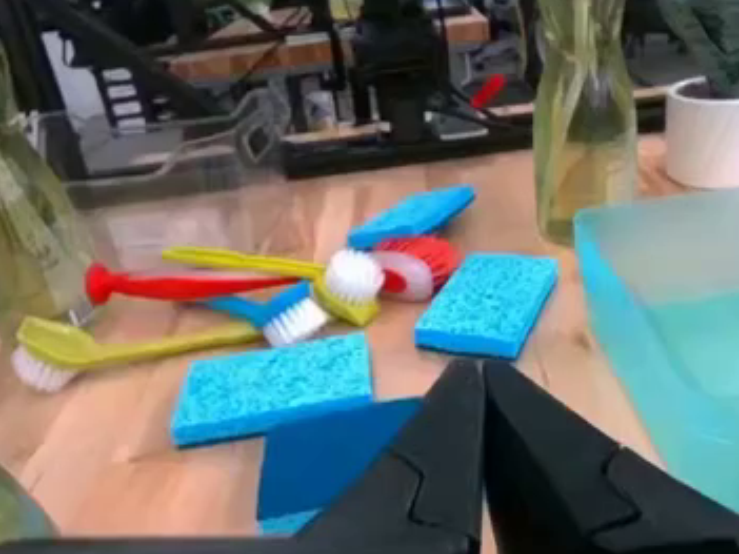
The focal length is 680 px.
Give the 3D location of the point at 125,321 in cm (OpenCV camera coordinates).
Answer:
(-17.2, 3.2, 50.2)

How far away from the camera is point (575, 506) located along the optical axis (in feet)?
0.202

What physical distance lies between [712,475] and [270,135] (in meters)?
0.505

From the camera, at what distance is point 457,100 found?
0.760 metres

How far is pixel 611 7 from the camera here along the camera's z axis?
434mm

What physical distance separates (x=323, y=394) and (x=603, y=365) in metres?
0.153

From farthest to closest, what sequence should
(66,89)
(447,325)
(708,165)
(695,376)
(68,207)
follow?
(66,89) → (708,165) → (68,207) → (447,325) → (695,376)

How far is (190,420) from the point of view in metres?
0.361

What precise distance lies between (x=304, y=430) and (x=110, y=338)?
7.98 inches

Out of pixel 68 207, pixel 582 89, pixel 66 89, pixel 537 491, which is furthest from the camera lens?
pixel 66 89

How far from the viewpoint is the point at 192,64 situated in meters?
1.735

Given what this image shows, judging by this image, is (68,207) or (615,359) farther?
(68,207)

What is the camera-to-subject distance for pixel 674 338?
378 millimetres

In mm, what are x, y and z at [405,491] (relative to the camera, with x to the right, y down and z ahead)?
(3, 20, 65)

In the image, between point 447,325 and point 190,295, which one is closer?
point 447,325

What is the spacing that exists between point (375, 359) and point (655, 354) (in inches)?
6.81

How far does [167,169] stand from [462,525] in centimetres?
53.1

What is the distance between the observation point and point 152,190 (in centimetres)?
56.3

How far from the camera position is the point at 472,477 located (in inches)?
2.68

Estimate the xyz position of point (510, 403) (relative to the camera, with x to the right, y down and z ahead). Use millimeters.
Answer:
(18, 16, 87)

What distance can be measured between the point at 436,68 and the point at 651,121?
0.775ft

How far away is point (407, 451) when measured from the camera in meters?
0.074

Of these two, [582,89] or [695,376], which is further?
[582,89]
